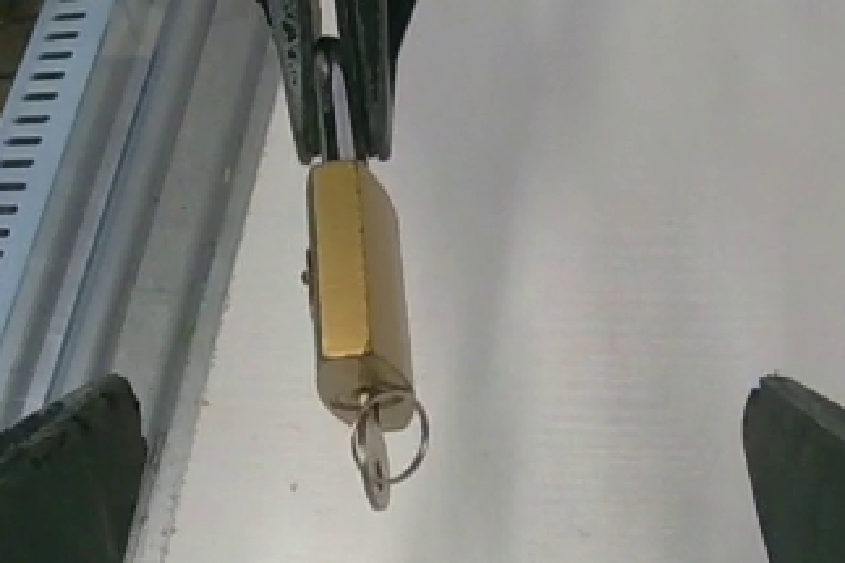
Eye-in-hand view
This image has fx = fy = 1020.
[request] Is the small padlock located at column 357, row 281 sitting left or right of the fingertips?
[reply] left
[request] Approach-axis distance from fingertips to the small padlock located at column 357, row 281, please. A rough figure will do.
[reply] 0.03 m
